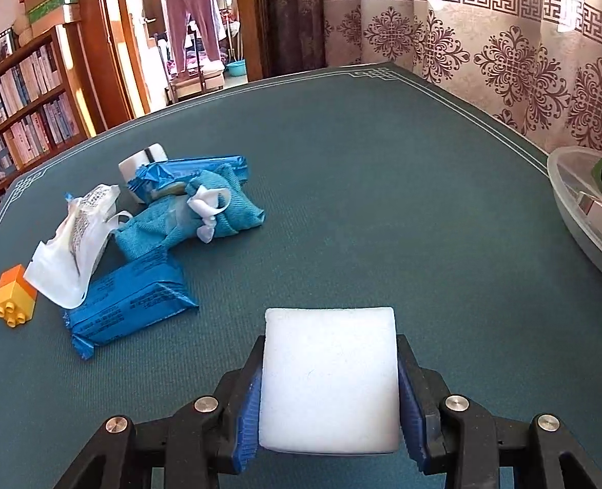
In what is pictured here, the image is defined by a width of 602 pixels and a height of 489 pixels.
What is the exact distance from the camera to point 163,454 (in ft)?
0.208

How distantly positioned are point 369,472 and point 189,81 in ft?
11.337

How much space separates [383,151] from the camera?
0.300 meters

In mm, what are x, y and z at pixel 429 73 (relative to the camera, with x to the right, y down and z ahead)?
(215, -305, 463)

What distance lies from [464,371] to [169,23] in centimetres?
288.6

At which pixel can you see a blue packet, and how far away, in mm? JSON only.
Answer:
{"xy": [127, 306], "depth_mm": 171}

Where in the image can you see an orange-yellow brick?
(14, 293)

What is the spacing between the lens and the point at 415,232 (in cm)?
21.8

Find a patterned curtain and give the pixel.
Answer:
[589, 96]

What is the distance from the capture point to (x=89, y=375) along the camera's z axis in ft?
0.527

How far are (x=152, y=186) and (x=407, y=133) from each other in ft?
0.871

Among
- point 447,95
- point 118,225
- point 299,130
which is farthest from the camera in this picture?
point 447,95

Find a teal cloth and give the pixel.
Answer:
[189,219]

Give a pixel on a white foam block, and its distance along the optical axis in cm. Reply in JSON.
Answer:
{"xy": [330, 383], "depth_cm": 9.3}

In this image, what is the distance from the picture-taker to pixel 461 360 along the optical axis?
5.83 inches

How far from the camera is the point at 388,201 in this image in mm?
244

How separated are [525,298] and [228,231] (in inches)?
8.10

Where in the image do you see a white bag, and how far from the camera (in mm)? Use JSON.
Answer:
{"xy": [76, 245], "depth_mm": 181}

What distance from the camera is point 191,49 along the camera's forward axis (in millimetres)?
2314

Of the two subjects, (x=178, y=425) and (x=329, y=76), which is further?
(x=329, y=76)

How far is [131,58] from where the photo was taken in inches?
70.84

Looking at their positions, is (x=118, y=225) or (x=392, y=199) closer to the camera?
(x=118, y=225)

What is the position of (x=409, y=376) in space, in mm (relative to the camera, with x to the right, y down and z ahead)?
(33, 40, 87)
